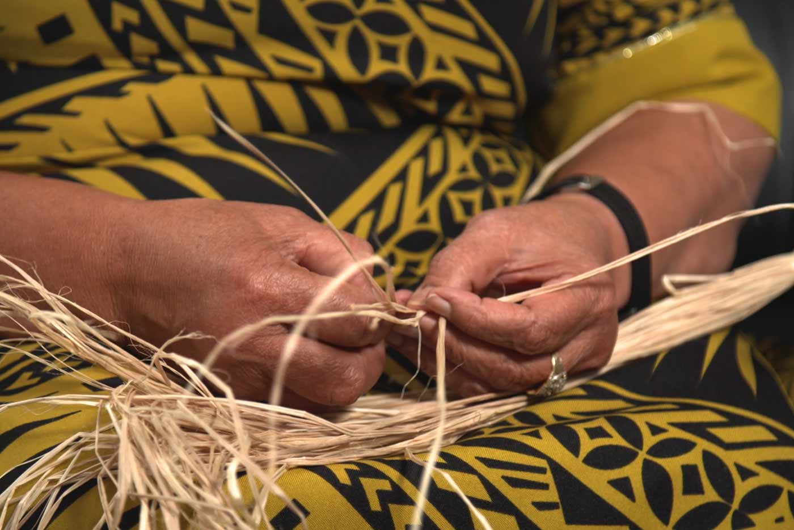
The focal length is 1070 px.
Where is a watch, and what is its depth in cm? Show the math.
Position in the image: (628, 227)
Endpoints: (585, 175), (650, 301)
Size in the image = √((650 - 585)² + (301 - 175)²) = 142 px
Physical size ≈ 6.0 cm
Distance from the camera = focal length × physical size / size in the image = 1070 × 6.0 / 142 = 45.2 cm
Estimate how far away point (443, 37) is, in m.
0.474
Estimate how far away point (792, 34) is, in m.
0.586
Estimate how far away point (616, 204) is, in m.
0.455
